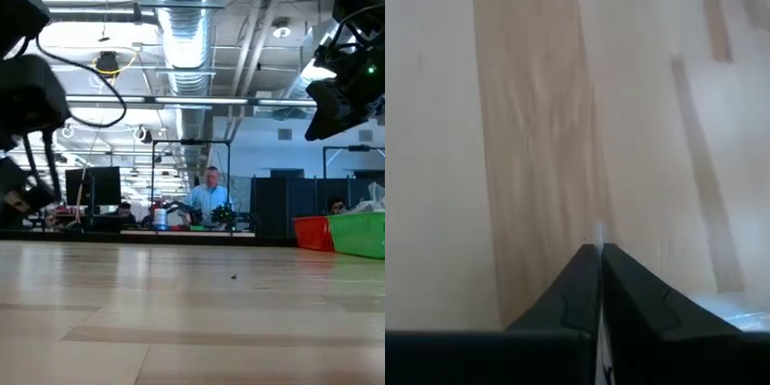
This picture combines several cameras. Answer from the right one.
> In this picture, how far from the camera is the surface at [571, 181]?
roughly 130 millimetres
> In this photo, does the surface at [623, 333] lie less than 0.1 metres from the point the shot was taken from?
yes
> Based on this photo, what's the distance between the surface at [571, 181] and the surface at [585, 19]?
roughly 75 millimetres
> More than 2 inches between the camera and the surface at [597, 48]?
yes
